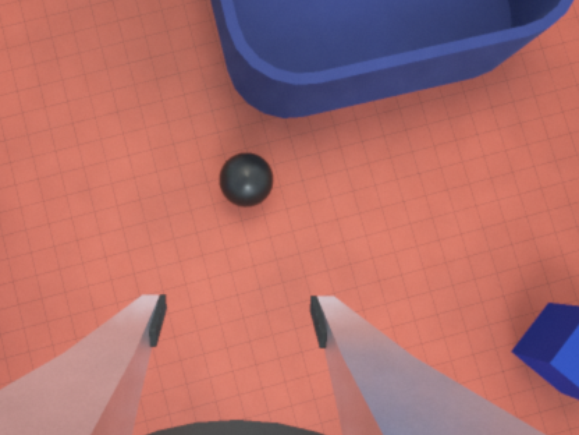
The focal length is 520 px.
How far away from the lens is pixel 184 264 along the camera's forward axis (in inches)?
9.96

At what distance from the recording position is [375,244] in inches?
10.44

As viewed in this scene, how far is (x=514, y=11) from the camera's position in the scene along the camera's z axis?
0.915 feet

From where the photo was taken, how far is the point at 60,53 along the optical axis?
25.5 cm

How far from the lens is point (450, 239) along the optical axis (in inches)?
10.63

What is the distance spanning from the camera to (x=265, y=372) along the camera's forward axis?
25.3cm

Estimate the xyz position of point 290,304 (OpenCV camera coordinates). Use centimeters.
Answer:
(0.0, 4.3, 25.7)

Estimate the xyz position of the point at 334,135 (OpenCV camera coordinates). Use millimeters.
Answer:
(22, -41, 268)

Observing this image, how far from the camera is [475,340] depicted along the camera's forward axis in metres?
0.27

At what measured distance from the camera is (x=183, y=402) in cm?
24.7

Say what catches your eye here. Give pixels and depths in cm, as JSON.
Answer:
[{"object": "ball", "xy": [245, 179], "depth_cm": 23.4}]
